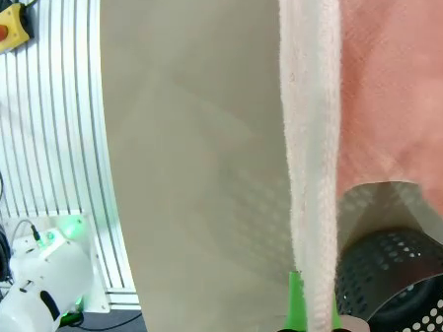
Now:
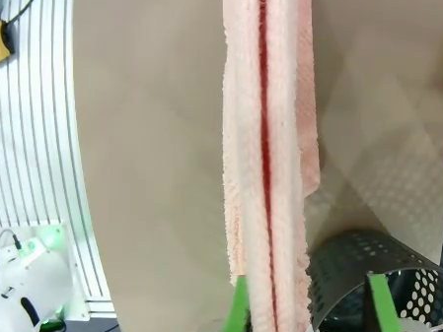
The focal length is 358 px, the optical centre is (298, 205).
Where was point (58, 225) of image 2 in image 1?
[79, 215]
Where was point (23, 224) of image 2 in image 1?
[41, 213]
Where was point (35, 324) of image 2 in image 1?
[55, 318]
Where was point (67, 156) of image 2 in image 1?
[90, 144]
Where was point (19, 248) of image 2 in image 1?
[37, 239]
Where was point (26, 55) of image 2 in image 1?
[46, 40]
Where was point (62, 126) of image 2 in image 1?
[85, 113]
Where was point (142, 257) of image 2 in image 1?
[171, 251]
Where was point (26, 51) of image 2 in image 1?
[46, 36]
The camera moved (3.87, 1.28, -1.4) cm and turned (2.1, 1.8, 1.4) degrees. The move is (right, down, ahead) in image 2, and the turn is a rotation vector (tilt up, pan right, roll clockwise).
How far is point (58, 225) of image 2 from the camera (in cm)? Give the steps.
Same point in image 1: (79, 215)
Lens distortion: too large to triangulate
Estimated depth ≈ 63.0 cm
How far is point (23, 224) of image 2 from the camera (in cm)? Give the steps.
Same point in image 1: (41, 213)
Lens distortion: too large to triangulate
Estimated depth ≈ 61.8 cm
